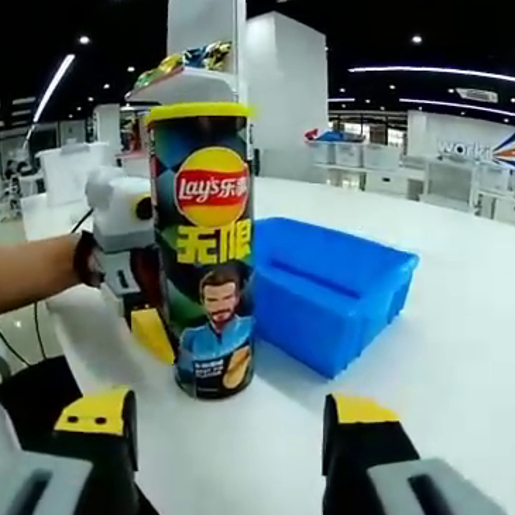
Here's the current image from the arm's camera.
Of the blue box at (x=329, y=287) and the can at (x=201, y=148), which one is farther from the camera?
The blue box
How wide must the gripper open to fit around the can at (x=201, y=148)?
56 millimetres
how far is the can at (x=201, y=148) from the blue box at (x=329, y=287) in real life
286 millimetres
